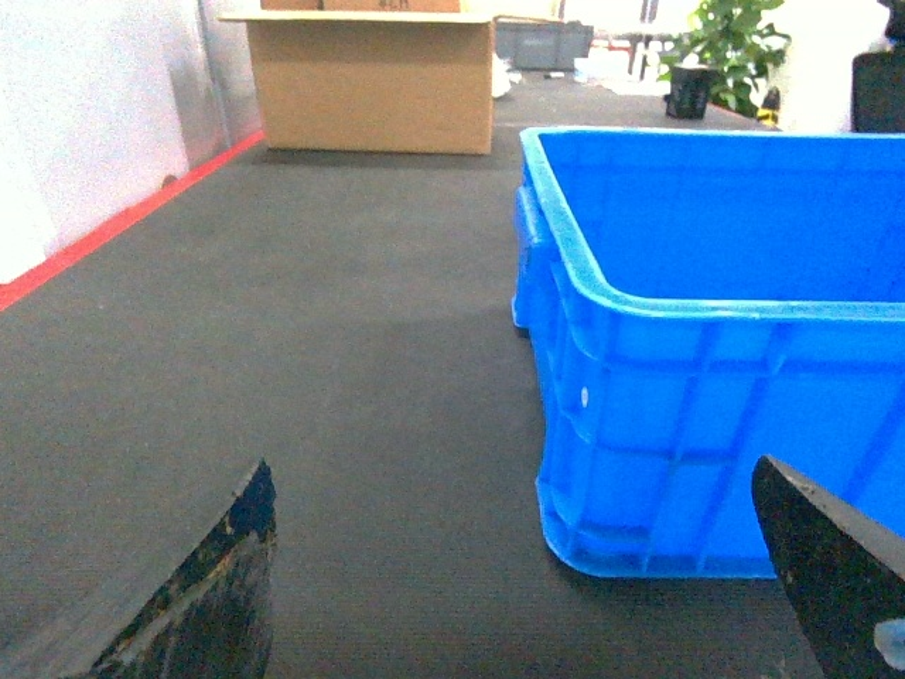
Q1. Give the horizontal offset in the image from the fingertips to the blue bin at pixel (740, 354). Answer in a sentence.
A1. Compared with the fingertips, the blue bin at pixel (740, 354) sits off to the side by 100 mm to the right.

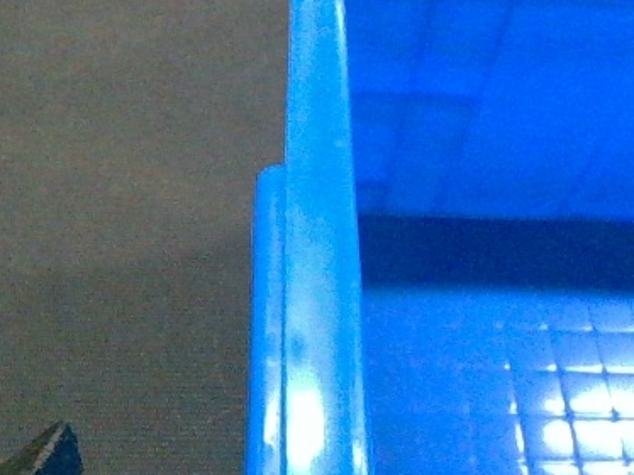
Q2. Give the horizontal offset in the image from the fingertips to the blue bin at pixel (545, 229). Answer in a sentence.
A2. Compared with the fingertips, the blue bin at pixel (545, 229) sits off to the side by 115 mm to the right.

